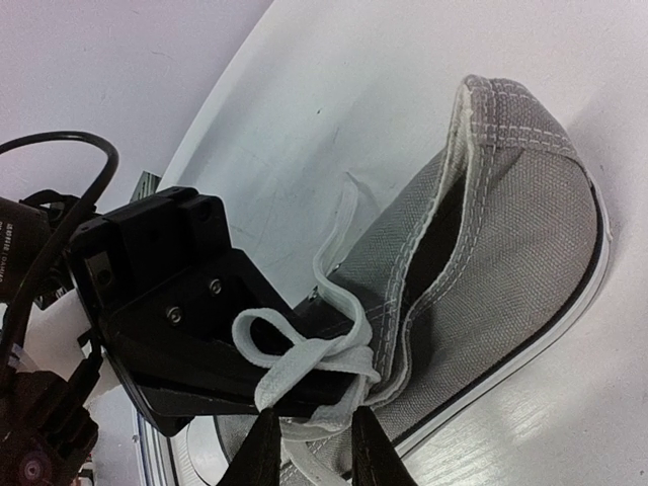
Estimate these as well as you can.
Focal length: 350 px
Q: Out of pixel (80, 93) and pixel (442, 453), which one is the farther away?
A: Pixel (80, 93) is the more distant one.
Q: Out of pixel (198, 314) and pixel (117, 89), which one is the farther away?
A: Pixel (117, 89) is the more distant one.
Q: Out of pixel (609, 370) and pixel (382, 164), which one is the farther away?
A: Pixel (382, 164) is the more distant one.
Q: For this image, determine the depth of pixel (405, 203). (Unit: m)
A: Its depth is about 0.10 metres.
